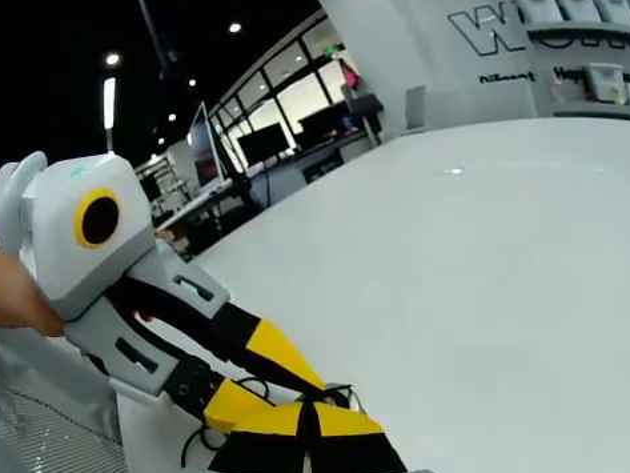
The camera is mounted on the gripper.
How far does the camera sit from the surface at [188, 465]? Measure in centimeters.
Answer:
roughly 12.6 cm
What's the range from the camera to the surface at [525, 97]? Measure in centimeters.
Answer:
roughly 123.2 cm
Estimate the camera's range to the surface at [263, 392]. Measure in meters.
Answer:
roughly 0.172 m
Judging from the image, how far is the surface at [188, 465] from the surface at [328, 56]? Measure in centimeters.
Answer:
roughly 364.9 cm
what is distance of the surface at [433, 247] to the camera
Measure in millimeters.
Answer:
roughly 253 mm
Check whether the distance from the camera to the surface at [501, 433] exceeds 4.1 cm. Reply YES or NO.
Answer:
YES
